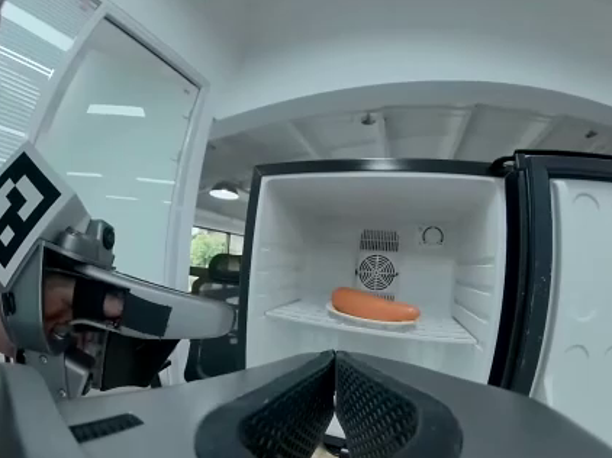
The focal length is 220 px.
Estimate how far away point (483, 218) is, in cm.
30.1
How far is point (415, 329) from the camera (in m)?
0.34
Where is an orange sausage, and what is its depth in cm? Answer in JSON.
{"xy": [373, 306], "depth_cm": 35.4}
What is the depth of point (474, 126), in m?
2.51
